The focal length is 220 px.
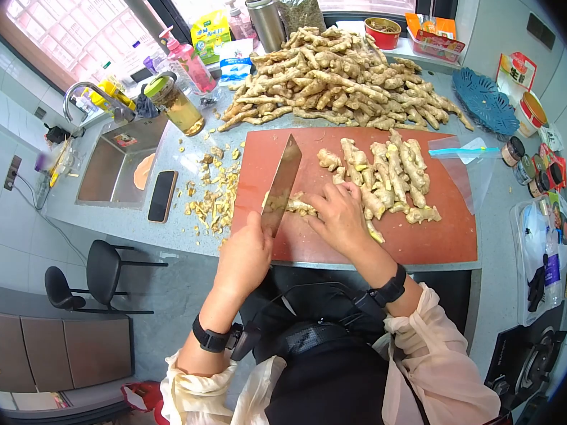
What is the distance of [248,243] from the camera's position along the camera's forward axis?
299 mm

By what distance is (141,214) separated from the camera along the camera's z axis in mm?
549

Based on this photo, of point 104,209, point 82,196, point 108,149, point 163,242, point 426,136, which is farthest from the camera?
point 108,149

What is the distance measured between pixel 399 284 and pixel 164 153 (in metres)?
0.687

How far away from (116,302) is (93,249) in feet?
1.581

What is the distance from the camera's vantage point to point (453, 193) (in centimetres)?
36.7

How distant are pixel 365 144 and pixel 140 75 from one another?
3.403 ft

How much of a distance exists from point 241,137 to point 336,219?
335 mm

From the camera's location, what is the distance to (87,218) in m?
0.633

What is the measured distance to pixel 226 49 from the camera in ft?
1.876

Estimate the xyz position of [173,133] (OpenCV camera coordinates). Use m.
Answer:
(-0.345, -0.250, 0.604)

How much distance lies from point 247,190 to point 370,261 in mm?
293

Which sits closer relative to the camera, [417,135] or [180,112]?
[417,135]

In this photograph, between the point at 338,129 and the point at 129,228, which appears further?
the point at 129,228

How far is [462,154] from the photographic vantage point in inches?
14.88

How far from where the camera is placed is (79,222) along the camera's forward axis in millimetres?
651

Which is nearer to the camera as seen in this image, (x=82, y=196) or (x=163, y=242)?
(x=163, y=242)

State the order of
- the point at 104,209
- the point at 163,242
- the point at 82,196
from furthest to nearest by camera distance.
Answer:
the point at 82,196 → the point at 104,209 → the point at 163,242

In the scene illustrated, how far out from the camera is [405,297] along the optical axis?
31.2cm

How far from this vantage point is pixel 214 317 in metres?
0.260

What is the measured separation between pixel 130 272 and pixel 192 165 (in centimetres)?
146.4

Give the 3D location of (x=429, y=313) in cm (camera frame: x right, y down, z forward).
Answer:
(24.0, 16.4, 27.3)

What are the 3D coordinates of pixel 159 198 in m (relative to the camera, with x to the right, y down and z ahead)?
(-0.333, -0.038, 0.526)
